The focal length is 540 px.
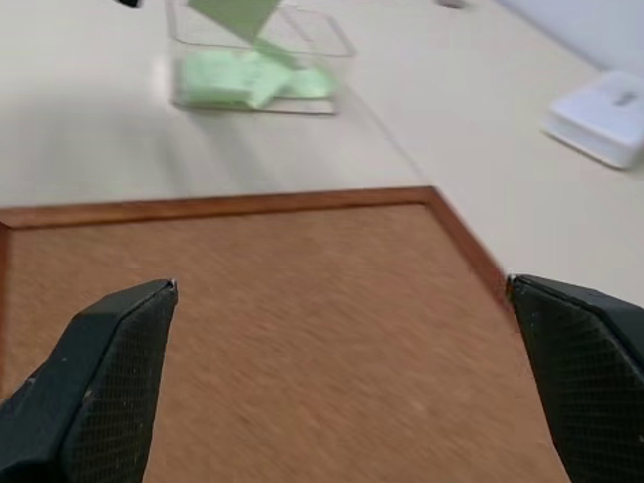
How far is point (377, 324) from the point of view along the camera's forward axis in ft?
0.928

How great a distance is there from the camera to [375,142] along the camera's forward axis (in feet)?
1.478

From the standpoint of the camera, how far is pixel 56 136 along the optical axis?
1.206 feet

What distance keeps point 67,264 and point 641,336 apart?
0.260 m

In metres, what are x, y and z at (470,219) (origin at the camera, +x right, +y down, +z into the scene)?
(0.106, -0.015, 0.395)

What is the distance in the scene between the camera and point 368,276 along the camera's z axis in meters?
0.309

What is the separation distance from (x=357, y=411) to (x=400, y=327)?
60 millimetres

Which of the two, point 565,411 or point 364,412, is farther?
point 364,412

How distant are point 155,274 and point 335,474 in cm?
13.2

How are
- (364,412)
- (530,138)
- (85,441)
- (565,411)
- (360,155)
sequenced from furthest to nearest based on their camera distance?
(530,138) > (360,155) > (364,412) > (565,411) > (85,441)

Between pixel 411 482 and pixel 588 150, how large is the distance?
15.64 inches

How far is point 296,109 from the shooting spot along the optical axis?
46.2 centimetres

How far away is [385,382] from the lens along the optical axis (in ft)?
0.839

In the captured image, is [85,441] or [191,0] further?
[191,0]

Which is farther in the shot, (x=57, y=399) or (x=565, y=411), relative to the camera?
(x=565, y=411)

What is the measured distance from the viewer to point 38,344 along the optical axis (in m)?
0.229

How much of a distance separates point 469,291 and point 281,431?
0.149 meters

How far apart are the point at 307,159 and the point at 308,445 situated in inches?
9.37

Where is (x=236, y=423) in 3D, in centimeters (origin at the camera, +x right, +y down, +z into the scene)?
(-3.6, 7.7, 22.2)

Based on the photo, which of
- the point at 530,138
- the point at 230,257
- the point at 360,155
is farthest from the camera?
the point at 530,138

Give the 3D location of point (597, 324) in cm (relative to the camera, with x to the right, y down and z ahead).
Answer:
(3.8, 1.2, 7.7)

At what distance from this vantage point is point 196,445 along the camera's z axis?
0.211 metres

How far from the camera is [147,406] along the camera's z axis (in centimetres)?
8.3
